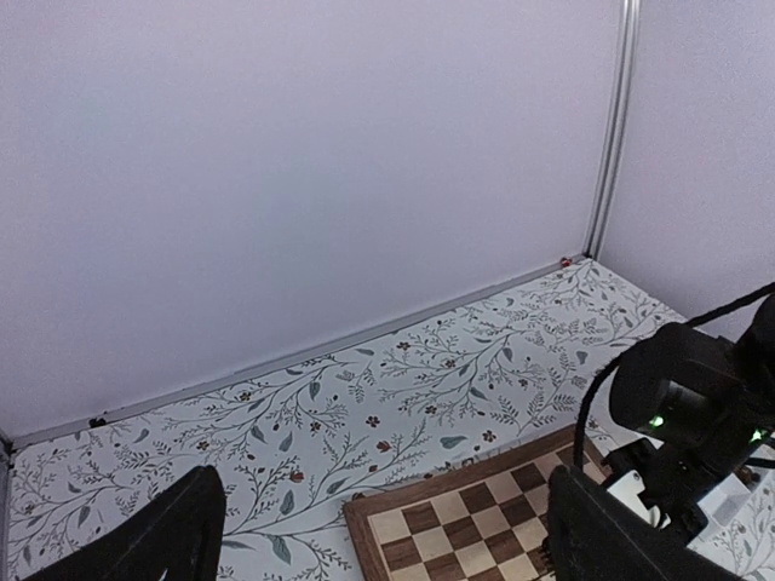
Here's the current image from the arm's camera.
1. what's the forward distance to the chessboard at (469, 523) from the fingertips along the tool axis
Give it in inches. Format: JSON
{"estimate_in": 6.0}
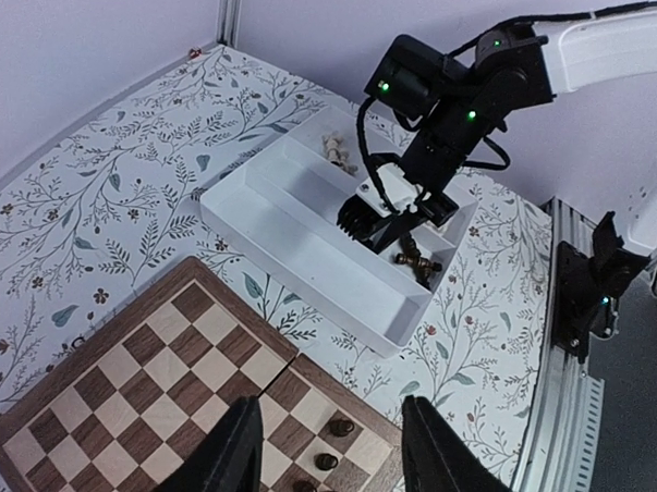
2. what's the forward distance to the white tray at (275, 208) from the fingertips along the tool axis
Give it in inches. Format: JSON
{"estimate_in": 13.5}
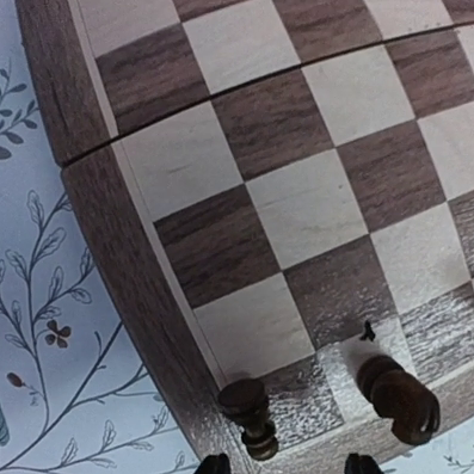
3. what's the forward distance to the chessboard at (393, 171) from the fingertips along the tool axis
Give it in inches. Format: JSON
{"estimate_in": 2.6}
